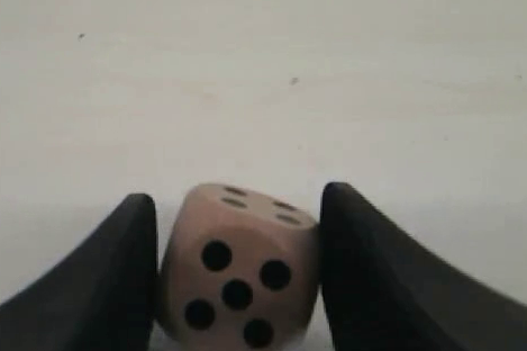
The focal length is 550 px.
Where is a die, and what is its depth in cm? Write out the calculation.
Pixel: (241, 263)
Opposite edges: (165, 253), (315, 300)
Size in the image = √((315 − 165)² + (300 − 253)²) = 157 px
Actual size ≈ 3.0 cm
Distance from the camera = focal length × actual size / size in the image = 550 × 3.0 / 157 = 10.5 cm
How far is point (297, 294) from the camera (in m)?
0.103
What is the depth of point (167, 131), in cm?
23.4
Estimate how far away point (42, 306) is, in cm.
7.3
